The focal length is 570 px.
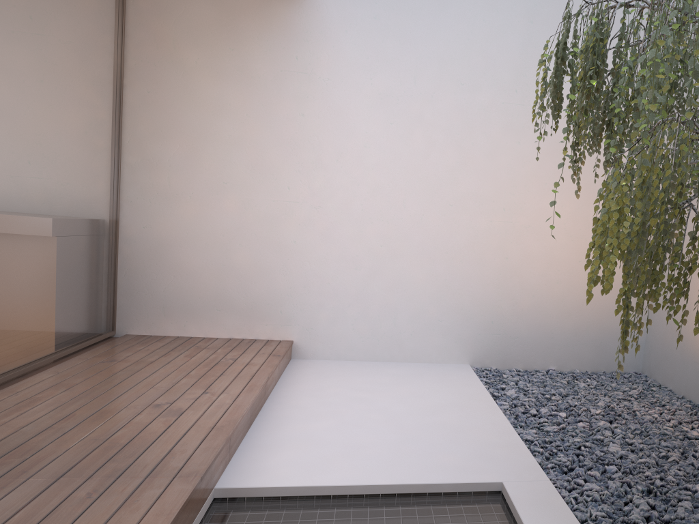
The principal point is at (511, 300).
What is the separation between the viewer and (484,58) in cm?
420

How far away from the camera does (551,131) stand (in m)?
4.39

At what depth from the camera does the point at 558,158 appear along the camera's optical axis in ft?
14.6

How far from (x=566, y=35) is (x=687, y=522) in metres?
2.01

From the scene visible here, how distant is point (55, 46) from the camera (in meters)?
2.92

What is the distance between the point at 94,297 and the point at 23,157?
108 cm

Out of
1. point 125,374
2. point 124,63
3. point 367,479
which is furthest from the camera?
point 124,63

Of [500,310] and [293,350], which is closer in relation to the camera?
[293,350]

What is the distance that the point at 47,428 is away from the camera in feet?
7.19

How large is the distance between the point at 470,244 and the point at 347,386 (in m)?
1.42

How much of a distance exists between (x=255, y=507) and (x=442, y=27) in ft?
11.1

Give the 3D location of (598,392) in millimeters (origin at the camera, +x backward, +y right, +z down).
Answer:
(-4076, 632, 653)

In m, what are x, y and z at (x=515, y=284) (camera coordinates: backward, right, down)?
(-4.49, 0.03, -0.13)

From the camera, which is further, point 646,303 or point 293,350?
point 646,303

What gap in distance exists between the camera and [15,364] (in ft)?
9.16

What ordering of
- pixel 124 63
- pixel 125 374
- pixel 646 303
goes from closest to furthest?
pixel 125 374 < pixel 124 63 < pixel 646 303

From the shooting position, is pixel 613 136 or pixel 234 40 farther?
pixel 234 40

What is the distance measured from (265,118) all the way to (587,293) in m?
3.21

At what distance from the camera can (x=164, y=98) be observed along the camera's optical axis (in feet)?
12.3

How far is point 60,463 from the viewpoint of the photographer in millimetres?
1915

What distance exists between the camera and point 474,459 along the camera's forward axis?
8.56 feet

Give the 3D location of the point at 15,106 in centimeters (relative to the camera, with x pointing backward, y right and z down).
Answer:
(-264, -230, -90)

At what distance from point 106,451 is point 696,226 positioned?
2.15 meters
